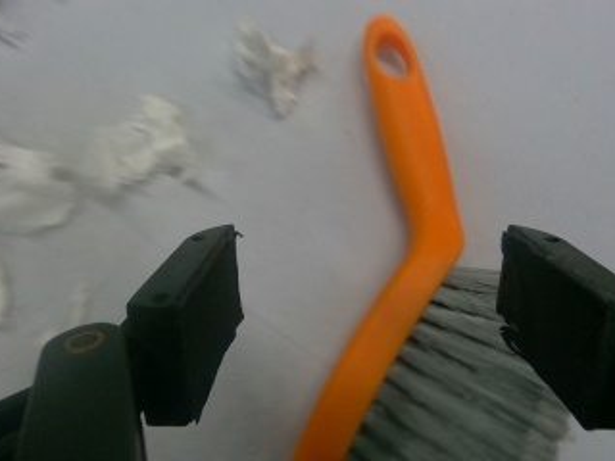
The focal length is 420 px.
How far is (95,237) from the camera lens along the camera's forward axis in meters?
0.176

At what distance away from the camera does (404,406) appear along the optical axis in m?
0.145

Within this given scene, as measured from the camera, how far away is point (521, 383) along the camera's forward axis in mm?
116

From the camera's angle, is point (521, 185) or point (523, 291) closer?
point (523, 291)

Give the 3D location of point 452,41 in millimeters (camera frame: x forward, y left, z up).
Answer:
(191, -68, 89)

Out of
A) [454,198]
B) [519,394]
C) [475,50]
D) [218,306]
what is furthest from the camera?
[475,50]

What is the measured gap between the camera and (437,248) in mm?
158

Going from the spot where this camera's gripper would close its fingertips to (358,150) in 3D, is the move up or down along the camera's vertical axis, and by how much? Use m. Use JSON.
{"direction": "up", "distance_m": 0.041}

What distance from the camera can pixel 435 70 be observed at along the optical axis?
0.614ft

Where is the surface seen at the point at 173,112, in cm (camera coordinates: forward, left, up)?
(18.8, 5.9, 5.2)

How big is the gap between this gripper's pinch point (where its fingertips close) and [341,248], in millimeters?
57

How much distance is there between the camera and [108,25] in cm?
20.4

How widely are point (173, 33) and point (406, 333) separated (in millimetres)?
172

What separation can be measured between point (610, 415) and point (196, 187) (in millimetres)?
156

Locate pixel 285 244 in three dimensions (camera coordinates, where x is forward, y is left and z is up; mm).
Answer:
(170, 9, -6)

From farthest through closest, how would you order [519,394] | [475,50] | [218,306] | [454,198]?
[475,50]
[454,198]
[519,394]
[218,306]

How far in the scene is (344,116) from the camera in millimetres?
184

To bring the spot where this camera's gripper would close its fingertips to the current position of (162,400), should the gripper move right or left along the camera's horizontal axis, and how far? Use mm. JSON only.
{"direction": "left", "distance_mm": 40}

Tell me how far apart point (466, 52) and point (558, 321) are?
15.3 cm

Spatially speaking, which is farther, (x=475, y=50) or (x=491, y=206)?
(x=475, y=50)

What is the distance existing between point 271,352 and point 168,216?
0.070 meters

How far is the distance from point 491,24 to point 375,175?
96mm

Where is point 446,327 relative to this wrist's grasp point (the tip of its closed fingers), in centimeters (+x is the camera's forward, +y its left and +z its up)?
(3.6, -3.5, -2.9)

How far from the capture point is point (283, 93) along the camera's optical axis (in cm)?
18.8

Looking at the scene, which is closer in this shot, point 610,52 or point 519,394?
point 519,394

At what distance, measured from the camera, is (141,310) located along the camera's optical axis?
0.069 meters
